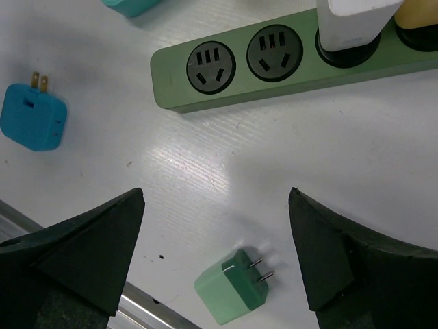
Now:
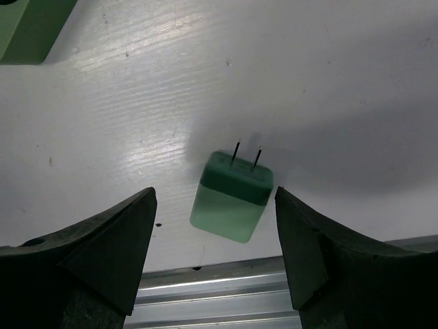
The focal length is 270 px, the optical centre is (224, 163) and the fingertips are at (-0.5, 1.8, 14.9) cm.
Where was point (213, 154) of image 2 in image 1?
[240, 251]
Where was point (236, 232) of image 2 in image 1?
[219, 312]
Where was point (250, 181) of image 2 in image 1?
[253, 289]
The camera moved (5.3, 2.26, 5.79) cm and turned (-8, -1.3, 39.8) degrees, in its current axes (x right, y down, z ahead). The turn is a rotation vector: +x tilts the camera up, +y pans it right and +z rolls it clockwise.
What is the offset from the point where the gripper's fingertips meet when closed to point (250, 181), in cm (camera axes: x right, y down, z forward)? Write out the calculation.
Match in image 1: (253, 289)
Lens distortion: small
With the camera's turn undone = (253, 289) rotated by (8, 1.3, -39.8) degrees = (316, 202)
Disparity in x = 316 − 250 = 66 px
Pixels from centre = 316 − 224 = 92 px
Depth = (focal length × move right − pixels from centre × move ahead) / disparity = (270 × 5.3 − 92 × 5.79) / 66 = (1431 − 532.68) / 66 = 898.32 / 66 = 13.6 cm
Right of the camera = (x − centre x) × depth / focal length = (250 − 224) × 13.6 / 270 = 1.3 cm
Down from the camera = (y − centre y) × depth / focal length = (181 − 163) × 13.6 / 270 = 0.9 cm
From the fingertips = (right, down, depth) − fingertips = (1.3, 0.9, 13.6) − (-0.5, 1.8, 14.9) = (1.8, -0.9, -1.3) cm
Between the fingers? maybe
